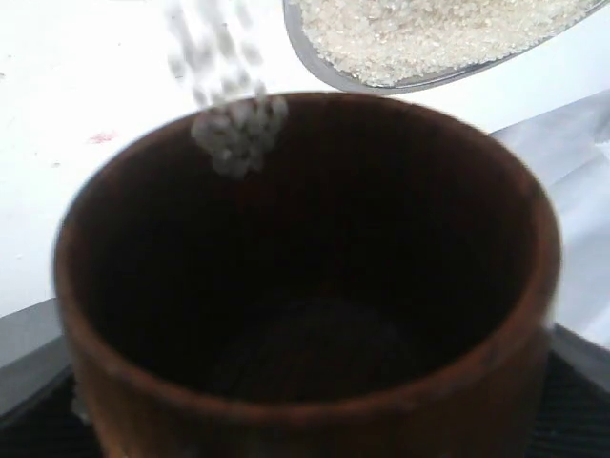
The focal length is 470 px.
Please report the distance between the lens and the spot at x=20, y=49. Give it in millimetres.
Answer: 203 millimetres from the camera.
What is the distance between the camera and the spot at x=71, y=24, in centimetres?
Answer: That's 20.0 centimetres.
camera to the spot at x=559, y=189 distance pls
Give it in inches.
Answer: Approximately 30.3 inches.
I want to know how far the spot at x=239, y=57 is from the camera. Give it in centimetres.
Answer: I'd estimate 26.1 centimetres.
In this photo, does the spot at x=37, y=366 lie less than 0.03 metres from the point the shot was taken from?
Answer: No.
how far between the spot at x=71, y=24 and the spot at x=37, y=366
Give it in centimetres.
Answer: The distance is about 17.0 centimetres.
